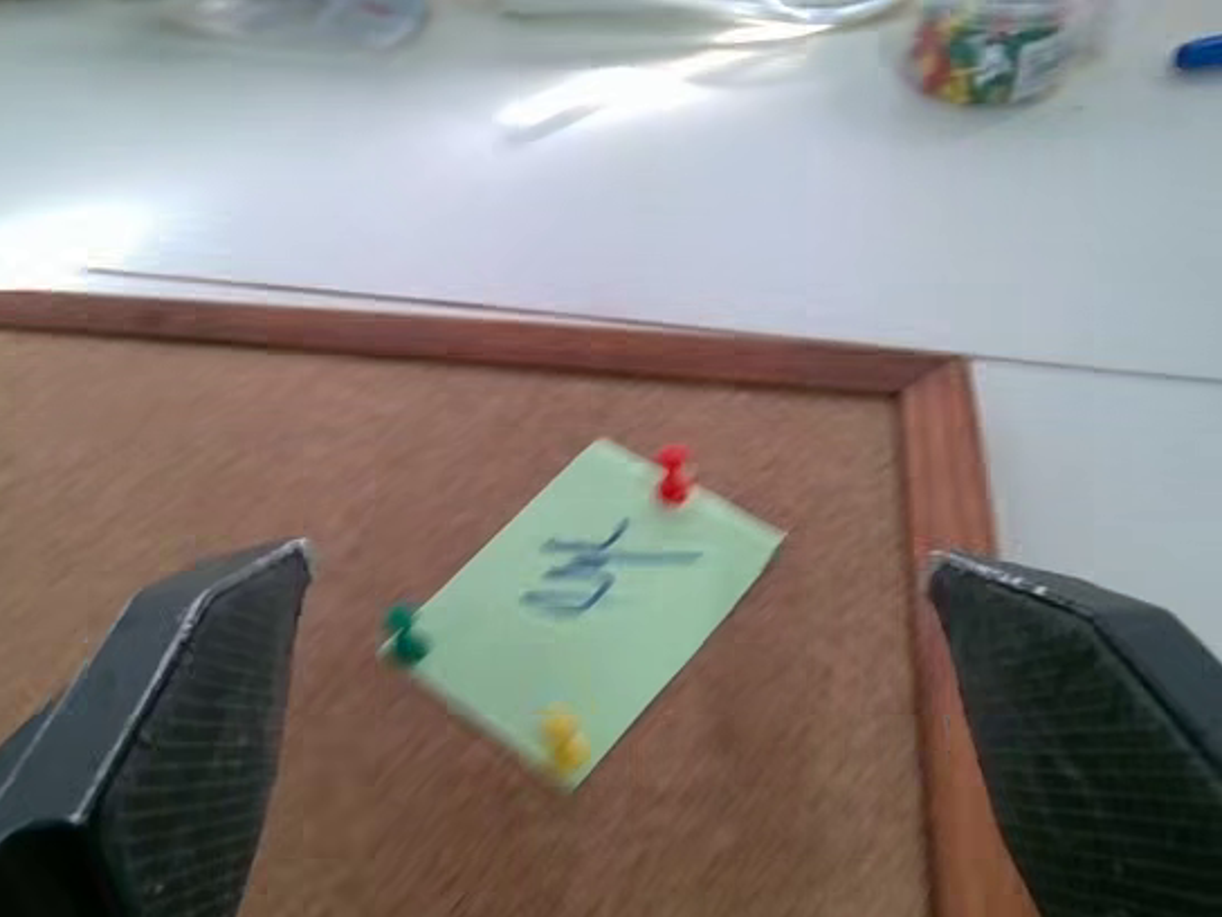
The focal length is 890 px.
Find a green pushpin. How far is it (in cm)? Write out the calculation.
Location: (407, 646)
Opposite edges: (402, 604), (411, 664)
Size in pixels = √((411 − 402)² + (664 − 604)²) = 61 px
Physical size ≈ 1.3 cm
Depth = focal length × physical size / size in pixels = 890 × 1.3 / 61 = 19.0 cm
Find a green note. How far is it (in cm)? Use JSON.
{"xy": [600, 589], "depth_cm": 19.5}
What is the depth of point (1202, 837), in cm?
6.0
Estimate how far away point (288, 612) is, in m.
0.093
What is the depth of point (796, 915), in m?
0.148
